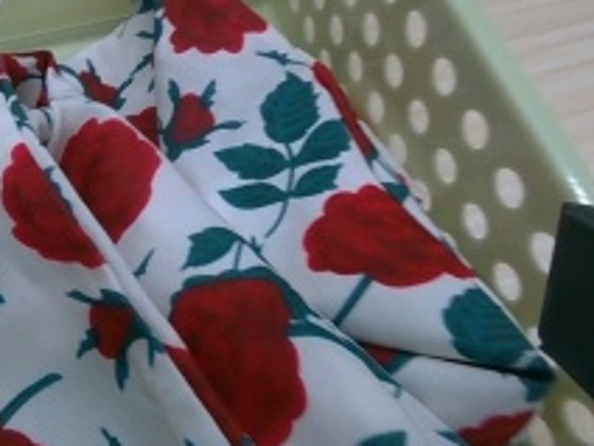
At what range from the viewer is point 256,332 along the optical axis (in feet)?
0.38

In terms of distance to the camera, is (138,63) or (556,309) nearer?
(556,309)

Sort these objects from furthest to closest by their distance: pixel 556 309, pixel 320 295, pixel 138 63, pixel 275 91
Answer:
pixel 138 63, pixel 275 91, pixel 320 295, pixel 556 309

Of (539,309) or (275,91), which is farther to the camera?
(275,91)

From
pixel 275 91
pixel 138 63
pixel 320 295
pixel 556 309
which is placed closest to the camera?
pixel 556 309

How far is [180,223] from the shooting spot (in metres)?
0.13

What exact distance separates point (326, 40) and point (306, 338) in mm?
112

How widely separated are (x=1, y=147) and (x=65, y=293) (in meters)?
0.03

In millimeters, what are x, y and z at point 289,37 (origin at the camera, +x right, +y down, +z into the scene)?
(-3, -68, 221)

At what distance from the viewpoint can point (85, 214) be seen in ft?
0.36

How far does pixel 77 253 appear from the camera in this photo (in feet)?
0.35

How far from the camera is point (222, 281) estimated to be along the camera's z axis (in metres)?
0.12

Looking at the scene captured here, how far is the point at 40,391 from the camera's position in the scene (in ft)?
0.37

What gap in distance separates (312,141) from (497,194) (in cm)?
4.4

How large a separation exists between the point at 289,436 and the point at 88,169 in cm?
7.4

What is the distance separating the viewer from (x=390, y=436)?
108 mm

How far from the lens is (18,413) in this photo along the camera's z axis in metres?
0.11

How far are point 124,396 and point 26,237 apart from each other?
0.04 meters

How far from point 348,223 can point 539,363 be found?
0.04m

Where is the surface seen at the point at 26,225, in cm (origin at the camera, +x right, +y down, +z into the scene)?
(-5.1, 0.1, 10.9)

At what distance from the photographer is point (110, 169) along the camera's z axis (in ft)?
0.45

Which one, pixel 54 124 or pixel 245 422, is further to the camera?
pixel 54 124

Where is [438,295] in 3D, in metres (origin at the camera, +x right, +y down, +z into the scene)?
(0.027, 0.014, 0.124)
